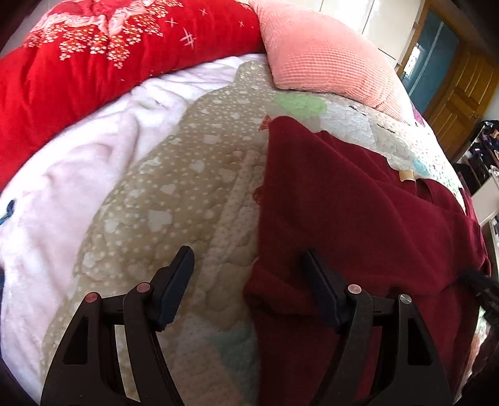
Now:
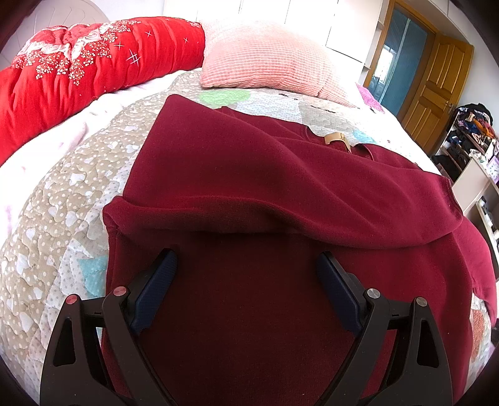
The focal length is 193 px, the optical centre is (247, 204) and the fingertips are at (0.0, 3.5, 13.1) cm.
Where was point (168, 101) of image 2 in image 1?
[279, 126]
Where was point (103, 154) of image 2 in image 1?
[188, 180]
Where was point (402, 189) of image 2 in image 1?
[453, 236]
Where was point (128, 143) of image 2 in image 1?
[220, 166]
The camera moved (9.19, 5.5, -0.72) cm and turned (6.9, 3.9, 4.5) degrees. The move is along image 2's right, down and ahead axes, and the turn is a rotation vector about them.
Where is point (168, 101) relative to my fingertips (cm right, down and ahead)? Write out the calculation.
Match in image 1: (279, 126)
Lens distortion: too large to triangulate
Estimated depth ≈ 15.7 cm
Right of the camera ≈ -7.6 cm
Down from the camera ≈ -10.0 cm
From the fingertips = (right, down, depth) − fingertips = (-7.6, -10.0, 15.7) − (0.0, 3.5, 13.1) = (-7.6, -13.5, 2.6) cm
Is that point where the fingertips would close? no
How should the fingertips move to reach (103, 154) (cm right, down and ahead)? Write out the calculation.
Match in image 1: (188, 180)
Lens distortion: too large to triangulate
Estimated depth ≈ 15.5 cm
Right of the camera ≈ -15.0 cm
Down from the camera ≈ -5.3 cm
From the fingertips = (right, down, depth) − fingertips = (-15.0, -5.3, 15.5) − (0.0, 3.5, 13.1) = (-15.0, -8.8, 2.4) cm
Is that point where the fingertips would close? no
